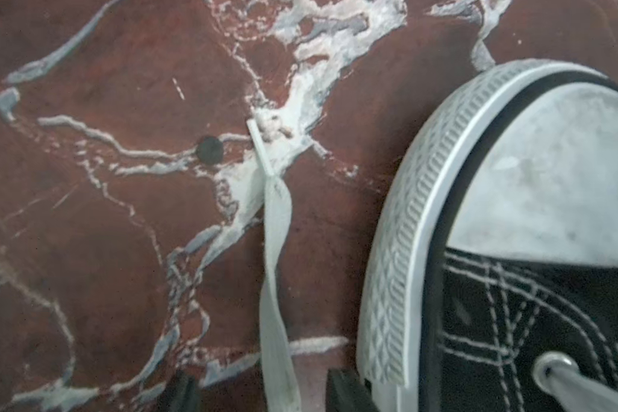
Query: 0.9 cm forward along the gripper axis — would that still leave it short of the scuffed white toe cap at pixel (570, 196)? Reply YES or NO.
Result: YES.
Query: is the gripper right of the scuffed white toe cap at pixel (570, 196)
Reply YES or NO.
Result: NO.
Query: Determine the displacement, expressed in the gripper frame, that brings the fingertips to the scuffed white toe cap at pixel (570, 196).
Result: Right by 7.5 cm, up by 3.6 cm and forward by 2.1 cm.
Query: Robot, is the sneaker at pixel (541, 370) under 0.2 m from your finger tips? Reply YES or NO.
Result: YES.
